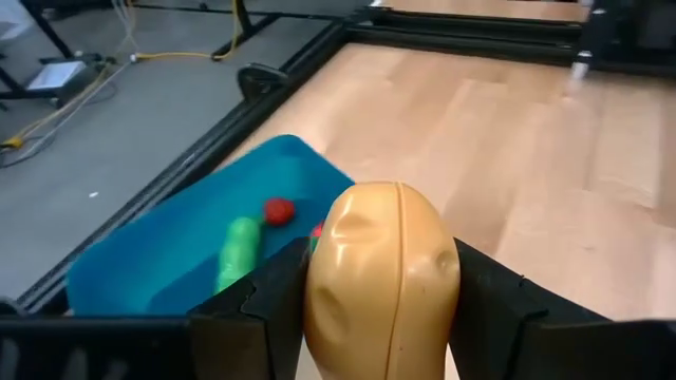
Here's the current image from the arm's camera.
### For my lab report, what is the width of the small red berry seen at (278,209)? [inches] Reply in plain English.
A grasp on the small red berry seen at (278,209) requires a jaw opening of about 1 inch.

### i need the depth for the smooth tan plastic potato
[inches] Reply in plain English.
The camera is separated from the smooth tan plastic potato by 3 inches.

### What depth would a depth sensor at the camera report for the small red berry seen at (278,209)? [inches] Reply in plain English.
The z-distance from the camera to the small red berry seen at (278,209) is 12 inches.

